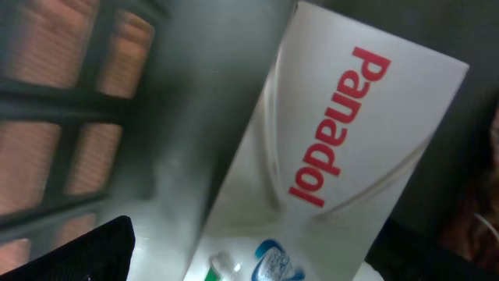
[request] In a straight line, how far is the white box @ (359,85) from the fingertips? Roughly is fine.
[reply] That's about 0.06 m.
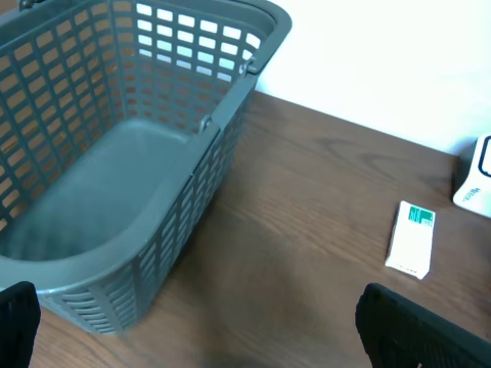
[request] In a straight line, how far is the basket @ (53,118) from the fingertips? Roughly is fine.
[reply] That's about 0.45 m.
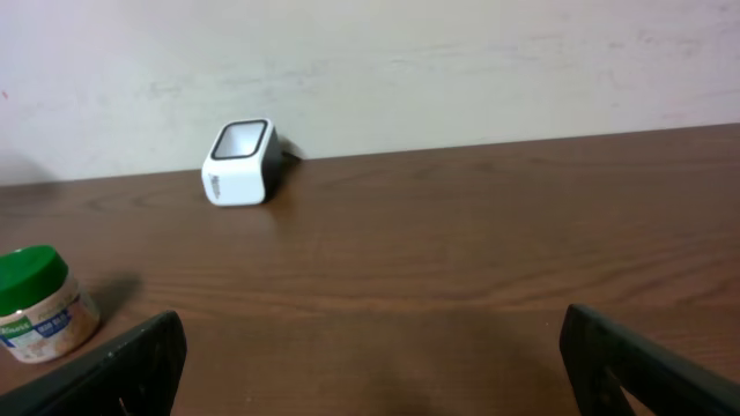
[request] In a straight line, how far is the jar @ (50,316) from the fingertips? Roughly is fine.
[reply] That's about 0.34 m.
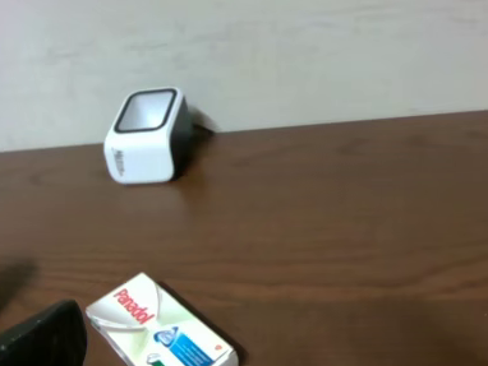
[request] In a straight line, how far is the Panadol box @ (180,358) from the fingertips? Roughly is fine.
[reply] That's about 0.19 m.
